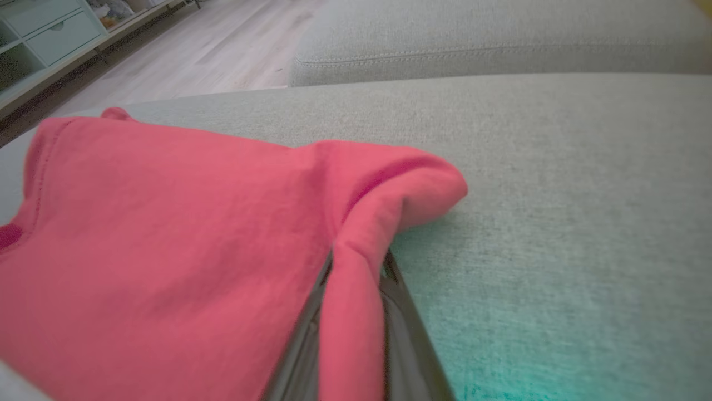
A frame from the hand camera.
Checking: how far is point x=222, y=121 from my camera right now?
21.6 cm.
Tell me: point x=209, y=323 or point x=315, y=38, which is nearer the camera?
Point x=209, y=323.
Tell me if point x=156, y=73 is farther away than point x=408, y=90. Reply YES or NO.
YES.
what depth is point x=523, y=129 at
14.7 cm.
